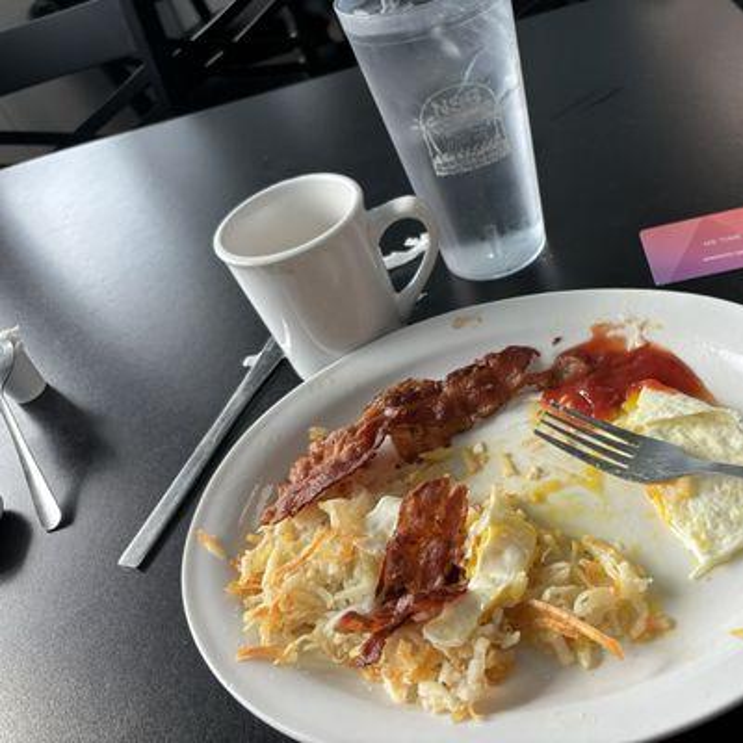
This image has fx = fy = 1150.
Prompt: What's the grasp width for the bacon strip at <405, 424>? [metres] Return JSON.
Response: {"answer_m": 0.032}

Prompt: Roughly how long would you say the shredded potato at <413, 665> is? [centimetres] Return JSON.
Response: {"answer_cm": 17.2}

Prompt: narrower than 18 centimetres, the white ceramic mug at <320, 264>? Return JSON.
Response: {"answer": true}

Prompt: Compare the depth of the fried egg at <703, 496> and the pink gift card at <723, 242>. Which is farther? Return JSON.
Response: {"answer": "pink gift card"}

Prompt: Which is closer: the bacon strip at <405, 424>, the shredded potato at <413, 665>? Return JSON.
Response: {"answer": "shredded potato"}

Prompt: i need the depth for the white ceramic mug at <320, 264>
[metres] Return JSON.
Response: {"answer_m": 0.518}

